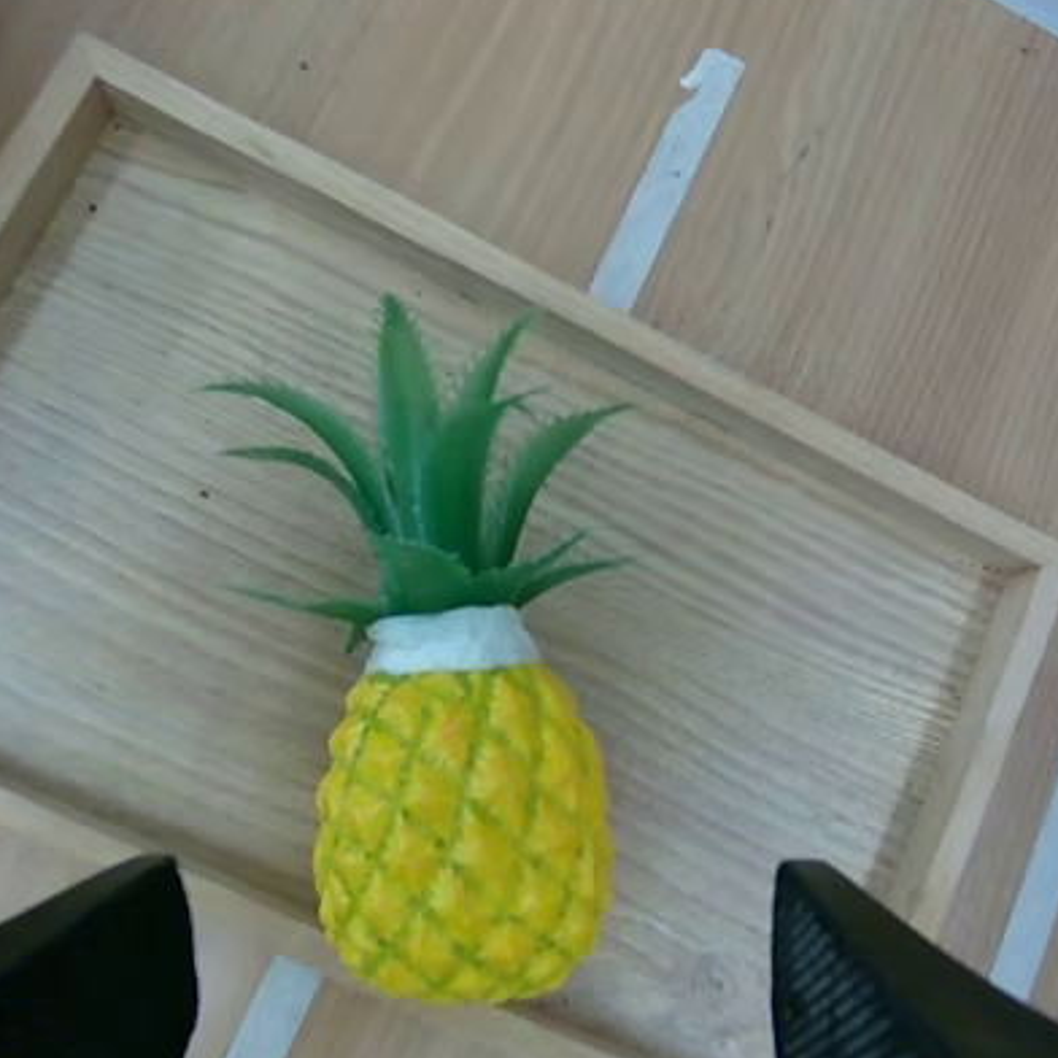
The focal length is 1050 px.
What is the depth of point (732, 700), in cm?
25.6
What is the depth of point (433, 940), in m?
0.18
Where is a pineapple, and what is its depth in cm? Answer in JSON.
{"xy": [465, 838], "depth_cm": 18.4}
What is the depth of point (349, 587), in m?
0.24
